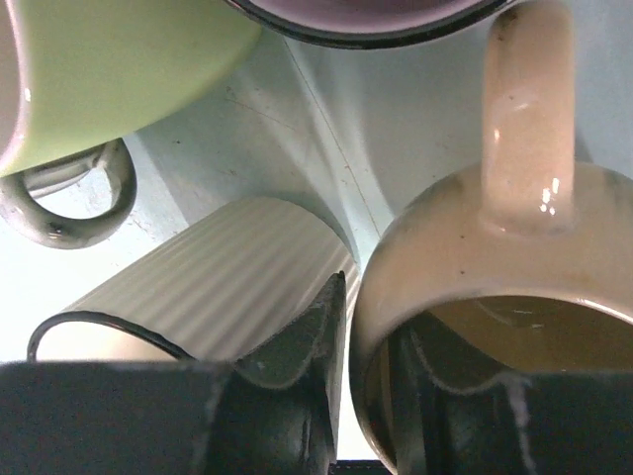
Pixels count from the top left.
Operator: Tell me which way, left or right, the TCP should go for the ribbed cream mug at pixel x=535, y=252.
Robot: To center on the ribbed cream mug at pixel x=535, y=252, the arm must translate right.
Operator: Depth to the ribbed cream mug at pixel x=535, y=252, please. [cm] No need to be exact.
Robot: Measured from the camera, the ribbed cream mug at pixel x=535, y=252 is 8 cm away.
